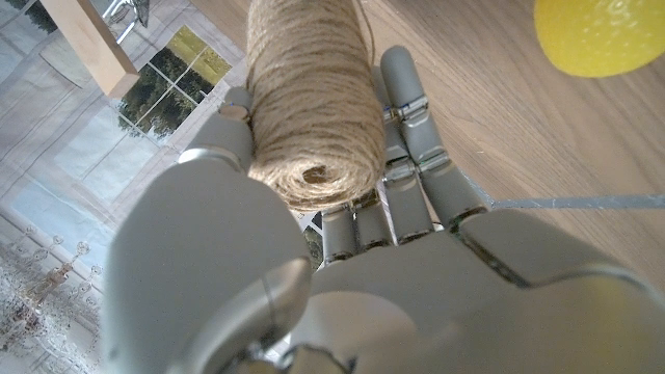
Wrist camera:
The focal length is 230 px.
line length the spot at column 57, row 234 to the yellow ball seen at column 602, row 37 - 32.9 in
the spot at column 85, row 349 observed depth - 18.9 in
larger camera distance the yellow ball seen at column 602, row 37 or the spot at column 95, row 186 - The spot at column 95, row 186
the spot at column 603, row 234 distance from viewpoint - 11.0 in
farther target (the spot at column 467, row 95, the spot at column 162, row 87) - The spot at column 162, row 87
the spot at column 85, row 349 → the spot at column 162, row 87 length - 21.6 in
